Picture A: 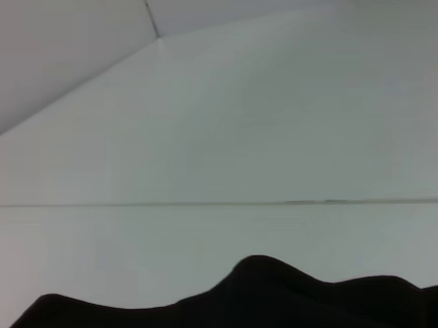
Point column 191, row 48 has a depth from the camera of 1045 millimeters.
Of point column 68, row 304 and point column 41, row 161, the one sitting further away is point column 41, row 161.
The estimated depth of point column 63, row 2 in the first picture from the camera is 1019 millimeters.
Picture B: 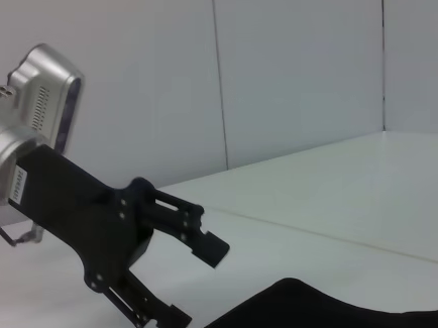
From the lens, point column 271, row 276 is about 551 millimeters away.
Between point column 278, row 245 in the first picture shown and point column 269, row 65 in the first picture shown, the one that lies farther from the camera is point column 269, row 65 in the first picture shown.
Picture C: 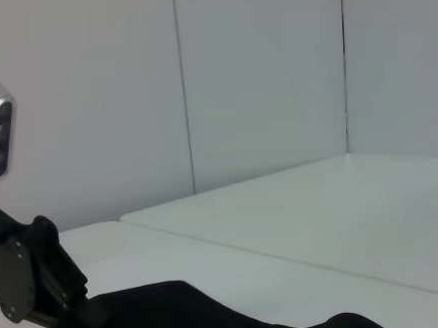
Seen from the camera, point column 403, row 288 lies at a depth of 551 millimeters.
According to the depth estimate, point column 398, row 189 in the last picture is 947 millimeters from the camera.
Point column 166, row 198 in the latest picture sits 1049 millimeters from the camera.
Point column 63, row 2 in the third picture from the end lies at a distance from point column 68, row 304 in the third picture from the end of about 727 millimeters.
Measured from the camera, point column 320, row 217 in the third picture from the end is 409 millimeters away.
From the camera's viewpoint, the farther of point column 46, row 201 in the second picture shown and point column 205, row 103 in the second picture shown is point column 205, row 103 in the second picture shown.
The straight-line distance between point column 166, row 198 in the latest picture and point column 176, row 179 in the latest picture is 38 millimeters.
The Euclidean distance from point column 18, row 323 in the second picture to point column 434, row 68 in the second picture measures 920 millimeters.
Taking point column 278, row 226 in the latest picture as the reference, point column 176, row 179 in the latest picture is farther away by 256 millimeters.
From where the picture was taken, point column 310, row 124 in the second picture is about 1168 millimeters away.
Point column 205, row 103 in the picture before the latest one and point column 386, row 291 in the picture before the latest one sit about 598 millimeters from each other.
